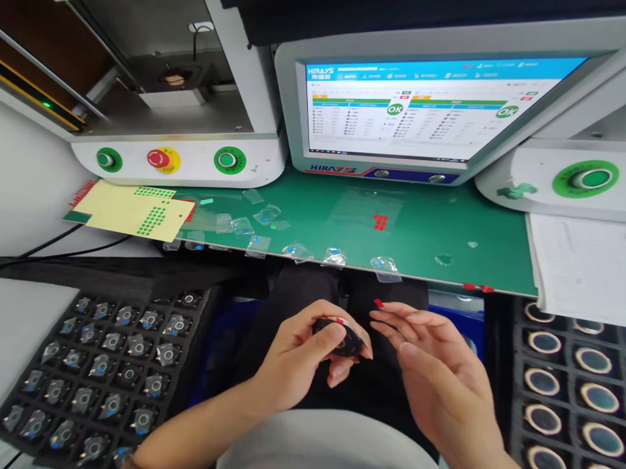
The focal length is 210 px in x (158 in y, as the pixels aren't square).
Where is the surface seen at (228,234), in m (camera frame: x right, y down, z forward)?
(-0.148, 0.001, 0.346)

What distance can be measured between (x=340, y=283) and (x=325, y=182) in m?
0.29

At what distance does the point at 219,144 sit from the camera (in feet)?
1.10

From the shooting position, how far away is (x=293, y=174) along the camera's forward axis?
1.349ft

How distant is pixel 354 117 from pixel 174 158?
12.12 inches

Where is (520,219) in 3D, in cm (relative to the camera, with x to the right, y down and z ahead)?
(30.5, -2.9, 36.0)

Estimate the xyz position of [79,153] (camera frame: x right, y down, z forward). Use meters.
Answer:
(-0.456, -0.212, 0.348)

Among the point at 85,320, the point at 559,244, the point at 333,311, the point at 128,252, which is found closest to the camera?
the point at 333,311

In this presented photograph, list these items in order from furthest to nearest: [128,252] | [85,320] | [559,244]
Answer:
[128,252], [85,320], [559,244]

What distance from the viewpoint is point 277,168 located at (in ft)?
1.22

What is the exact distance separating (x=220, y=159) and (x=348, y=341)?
37.3 centimetres

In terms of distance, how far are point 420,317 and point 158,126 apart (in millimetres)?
533

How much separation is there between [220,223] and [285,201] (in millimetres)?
129

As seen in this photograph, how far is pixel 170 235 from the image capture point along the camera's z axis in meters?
0.35

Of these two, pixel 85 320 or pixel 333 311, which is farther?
pixel 85 320

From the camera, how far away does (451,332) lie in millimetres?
200

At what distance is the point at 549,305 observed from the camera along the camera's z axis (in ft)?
1.01

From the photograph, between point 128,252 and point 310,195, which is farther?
point 128,252

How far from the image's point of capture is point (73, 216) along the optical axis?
37.4cm

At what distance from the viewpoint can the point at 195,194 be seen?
0.39 metres

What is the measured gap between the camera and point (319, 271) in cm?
39.9

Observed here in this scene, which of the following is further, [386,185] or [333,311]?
[386,185]

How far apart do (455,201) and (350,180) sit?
0.17 meters
